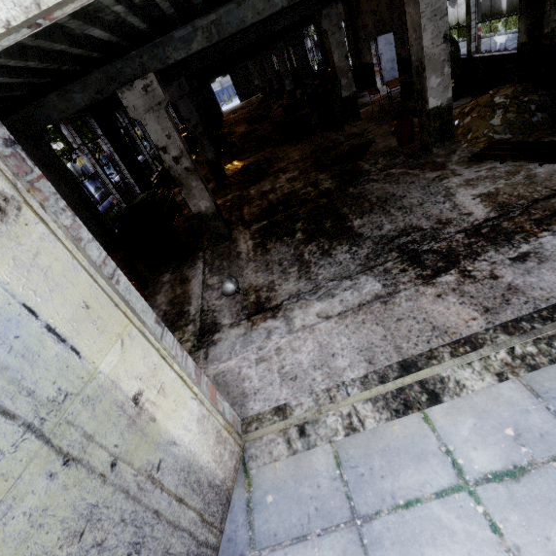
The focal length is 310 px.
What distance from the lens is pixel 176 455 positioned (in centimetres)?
257

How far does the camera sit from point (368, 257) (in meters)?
5.49

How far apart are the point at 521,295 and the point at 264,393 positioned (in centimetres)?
337

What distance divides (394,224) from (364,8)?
14.3 m

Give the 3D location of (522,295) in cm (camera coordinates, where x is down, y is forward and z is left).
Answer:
(20, 384, -293)

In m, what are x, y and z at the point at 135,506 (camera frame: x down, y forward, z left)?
(1.59, 2.14, 0.99)

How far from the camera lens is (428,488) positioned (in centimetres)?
279

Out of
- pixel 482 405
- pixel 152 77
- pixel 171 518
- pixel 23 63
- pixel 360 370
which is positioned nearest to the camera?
pixel 171 518

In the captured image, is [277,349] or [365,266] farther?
[365,266]

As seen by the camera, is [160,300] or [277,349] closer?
[277,349]

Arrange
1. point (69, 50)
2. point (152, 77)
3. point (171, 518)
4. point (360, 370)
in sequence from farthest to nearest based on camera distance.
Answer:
point (152, 77) > point (69, 50) > point (360, 370) > point (171, 518)

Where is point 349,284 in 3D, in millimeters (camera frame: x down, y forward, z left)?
(102, 5119, -1159)

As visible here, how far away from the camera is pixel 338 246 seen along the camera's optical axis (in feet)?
20.0

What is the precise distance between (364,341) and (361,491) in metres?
1.69

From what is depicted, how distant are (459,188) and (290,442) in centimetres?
561

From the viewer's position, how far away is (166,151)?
679 centimetres

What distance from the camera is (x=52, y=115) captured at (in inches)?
243

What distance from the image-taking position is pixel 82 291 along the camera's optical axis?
6.71 feet

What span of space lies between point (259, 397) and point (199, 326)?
2.16 meters

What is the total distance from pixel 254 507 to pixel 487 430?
238cm

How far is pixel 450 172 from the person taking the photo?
6757 mm

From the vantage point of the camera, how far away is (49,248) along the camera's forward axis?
6.20 feet
